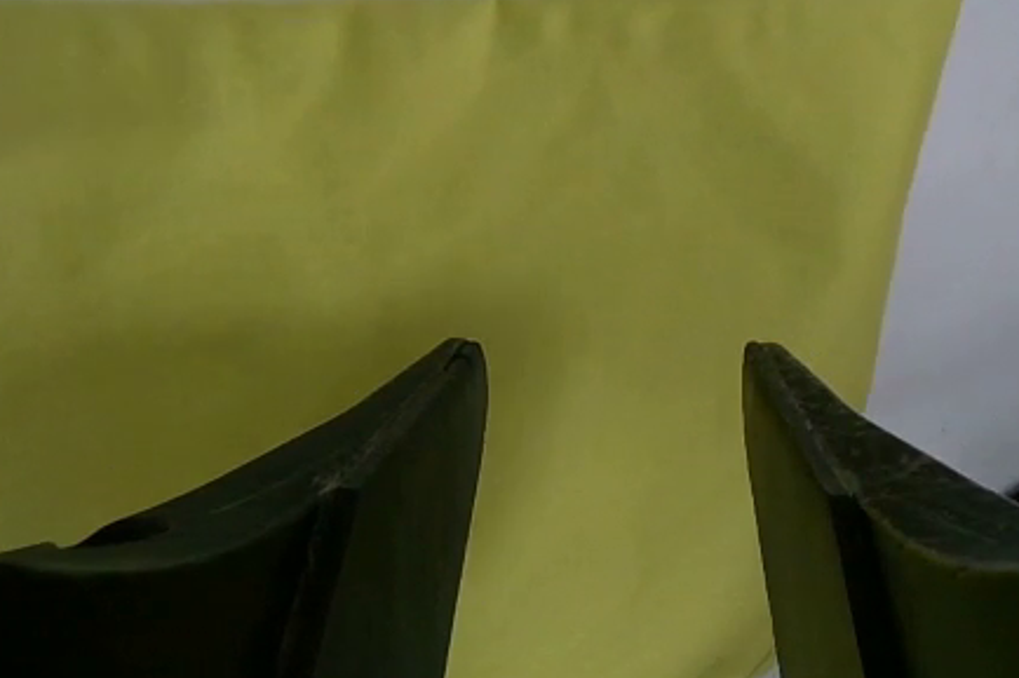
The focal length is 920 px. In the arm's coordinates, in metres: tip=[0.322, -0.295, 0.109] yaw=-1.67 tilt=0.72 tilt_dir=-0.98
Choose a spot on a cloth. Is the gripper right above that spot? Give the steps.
Cloth: at (360, 200)
Where the gripper would land: (440, 215)
Error right in the image ~ -0.017 m
Error up in the image ~ 0.007 m
Image right, in the arm's axes = (cos(yaw), sin(yaw)) = (cos(-1.67), sin(-1.67)) = (-0.099, -0.995)
Image up, in the arm's axes = (-sin(yaw), cos(yaw)) = (0.995, -0.099)
Move = error right * image right + error up * image up = -0.017 * (-0.099, -0.995) + 0.007 * (0.995, -0.099) = (0.009, 0.016) m
Goal = tip + move = (0.322, -0.295) + (0.009, 0.016) = (0.331, -0.279) m
Distance to move = sqrt(0.009**2 + 0.016**2) = 0.018 m
Lined up (within 0.02 m)? 0.018 < 0.02, so yes
